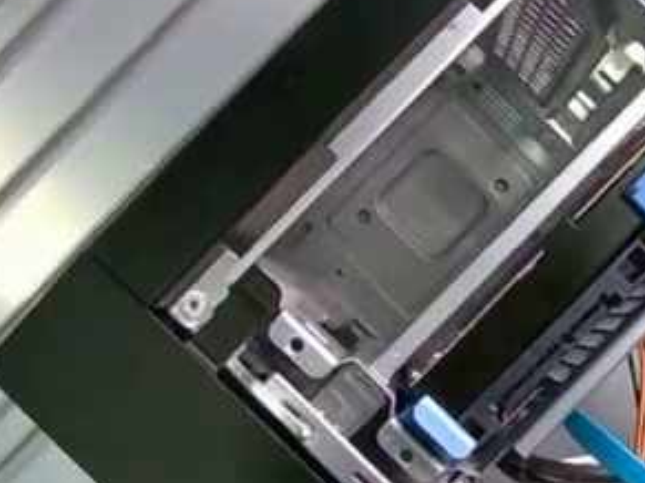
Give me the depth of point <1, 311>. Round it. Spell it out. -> Thirty-eight centimetres.
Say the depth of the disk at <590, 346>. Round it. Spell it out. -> Twenty-one centimetres.
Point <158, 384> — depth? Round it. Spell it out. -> Nineteen centimetres.
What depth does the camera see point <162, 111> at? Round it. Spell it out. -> Thirty-eight centimetres.
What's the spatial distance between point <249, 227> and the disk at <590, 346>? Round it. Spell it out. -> Nine centimetres.
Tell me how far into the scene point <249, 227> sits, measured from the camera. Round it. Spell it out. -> Twenty centimetres.
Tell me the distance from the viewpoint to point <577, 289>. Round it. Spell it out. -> Twenty centimetres.
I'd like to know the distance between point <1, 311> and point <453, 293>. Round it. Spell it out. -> Twenty-four centimetres.
